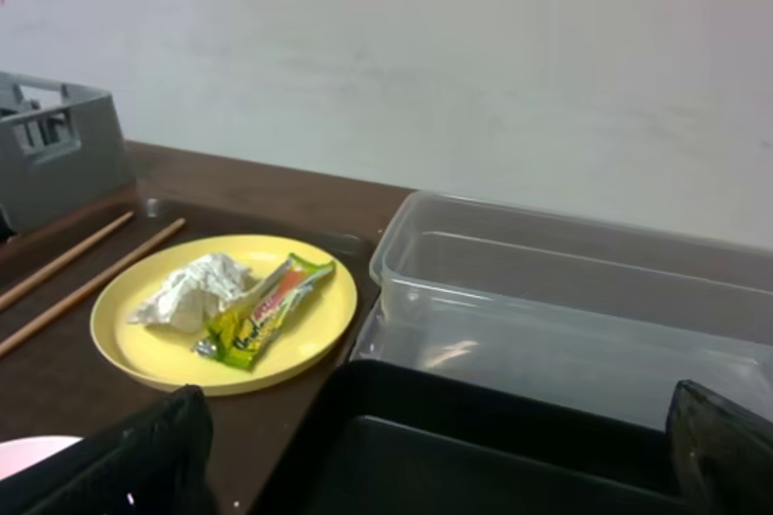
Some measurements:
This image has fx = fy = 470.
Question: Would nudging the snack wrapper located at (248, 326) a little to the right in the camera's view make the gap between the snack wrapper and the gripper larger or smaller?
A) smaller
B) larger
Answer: A

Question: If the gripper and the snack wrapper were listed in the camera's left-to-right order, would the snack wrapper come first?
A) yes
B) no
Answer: A

